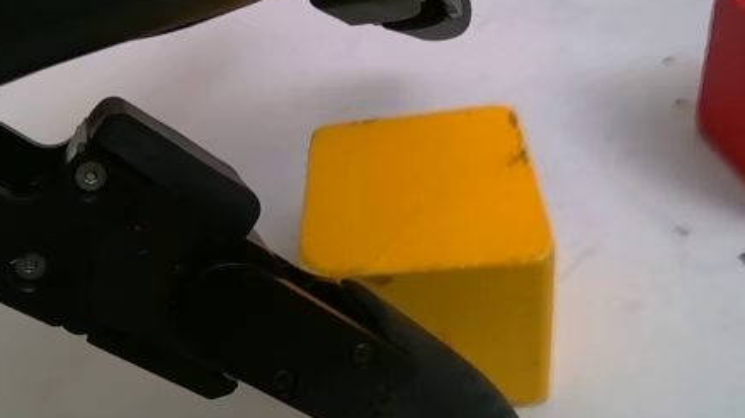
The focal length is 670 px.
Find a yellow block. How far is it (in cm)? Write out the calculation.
Location: (426, 208)
Edges: (303, 255), (551, 255)
Size in the image = 551 - 303 = 248 px
Real size ~ 4.6 cm
Depth = focal length * real size / size in the image = 670 * 4.6 / 248 = 12.4 cm
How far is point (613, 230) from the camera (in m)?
0.175
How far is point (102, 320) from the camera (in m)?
0.084
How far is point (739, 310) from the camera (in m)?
0.151
